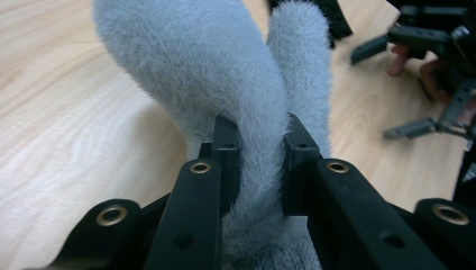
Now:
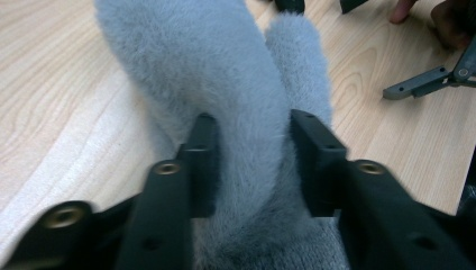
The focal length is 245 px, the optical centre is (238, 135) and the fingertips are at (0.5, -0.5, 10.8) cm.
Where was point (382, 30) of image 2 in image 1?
[381, 81]
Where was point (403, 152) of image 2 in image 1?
[399, 183]
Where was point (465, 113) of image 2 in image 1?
[447, 153]
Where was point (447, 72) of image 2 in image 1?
[433, 121]
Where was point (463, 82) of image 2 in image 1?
[446, 130]
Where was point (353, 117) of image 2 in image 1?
[359, 151]
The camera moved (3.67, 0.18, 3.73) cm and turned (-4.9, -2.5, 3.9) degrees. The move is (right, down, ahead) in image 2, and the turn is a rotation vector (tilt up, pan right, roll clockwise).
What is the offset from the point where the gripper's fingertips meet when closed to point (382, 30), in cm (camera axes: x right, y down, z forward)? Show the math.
Match in image 1: (381, 81)
Lens distortion: small
Without the rotation = (381, 81) rotated by (4.9, 2.5, -3.9) degrees = (395, 46)
Disparity in y = 46 - 30 = 16 px
Pixels from centre = 46 - 135 = -89 px
Depth = (focal length × move down - pixels from centre × move ahead) / disparity = (245 × 0.18 - (-89) × 3.73) / 16 = (44.1 - (-331.97)) / 16 = 376.07 / 16 = 23.5 cm
Right of the camera ≈ 14.0 cm
Down from the camera ≈ -10.1 cm
Offset = (right, down, depth) - fingertips = (14.0, -10.1, 23.5) - (0.5, -0.5, 10.8) = (13.5, -9.6, 12.7) cm
Between the fingers? no
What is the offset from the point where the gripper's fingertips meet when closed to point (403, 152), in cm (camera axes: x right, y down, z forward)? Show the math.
Match in image 1: (399, 183)
Lens distortion: small
Without the rotation = (399, 183) rotated by (4.9, 2.5, -3.9) degrees = (415, 151)
Disparity in x = 415 - 403 = 12 px
Pixels from centre = 415 - 238 = 177 px
Depth = (focal length × move right - pixels from centre × move ahead) / disparity = (245 × 3.67 - 177 × 3.73) / 12 = (899.15 - 660.21) / 12 = 238.94 / 12 = 19.9 cm
Right of the camera ≈ 13.6 cm
Down from the camera ≈ 1.4 cm
Offset = (right, down, depth) - fingertips = (13.6, 1.4, 19.9) - (0.5, -0.5, 10.8) = (13.1, 1.9, 9.1) cm
Between the fingers? no
